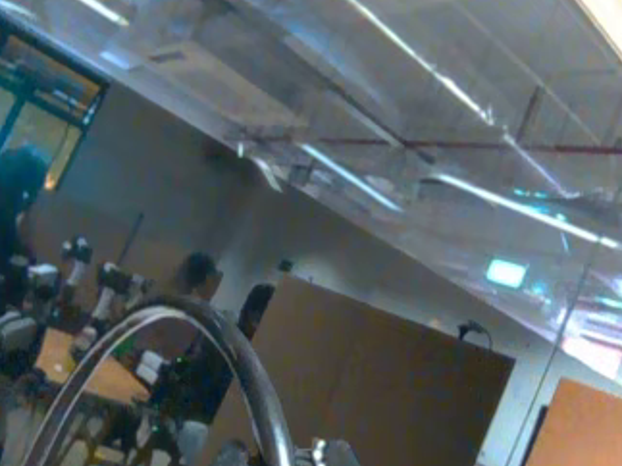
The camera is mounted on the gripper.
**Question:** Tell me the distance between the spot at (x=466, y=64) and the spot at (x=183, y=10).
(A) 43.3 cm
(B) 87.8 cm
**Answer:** A

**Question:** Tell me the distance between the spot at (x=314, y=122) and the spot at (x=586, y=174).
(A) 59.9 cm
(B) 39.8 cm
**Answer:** A

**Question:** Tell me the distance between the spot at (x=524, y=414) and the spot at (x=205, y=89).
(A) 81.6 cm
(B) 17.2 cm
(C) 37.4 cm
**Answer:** A

